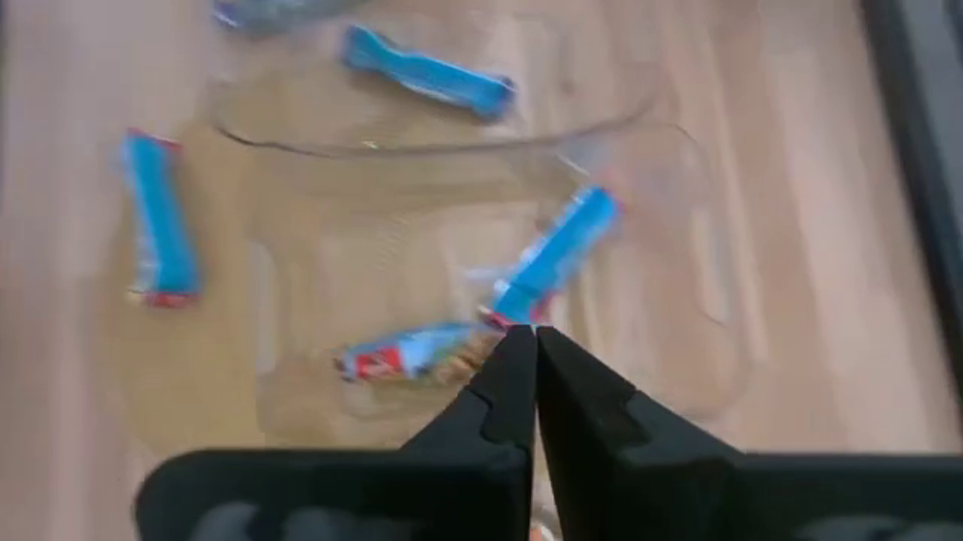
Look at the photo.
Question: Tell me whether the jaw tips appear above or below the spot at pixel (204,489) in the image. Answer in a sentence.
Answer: In the image, the jaw tips are above the spot at pixel (204,489).

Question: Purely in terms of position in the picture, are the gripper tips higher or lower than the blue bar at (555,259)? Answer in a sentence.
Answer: In the picture, the gripper tips appear lower than the blue bar at (555,259).

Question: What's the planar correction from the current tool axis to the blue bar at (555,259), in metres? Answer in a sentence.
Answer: It's 0.041 m to the right and 0.057 m down.

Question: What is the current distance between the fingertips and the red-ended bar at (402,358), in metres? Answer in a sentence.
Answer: It measures 0.224 m.

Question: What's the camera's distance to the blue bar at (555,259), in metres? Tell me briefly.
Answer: Estimated at 0.341 m.

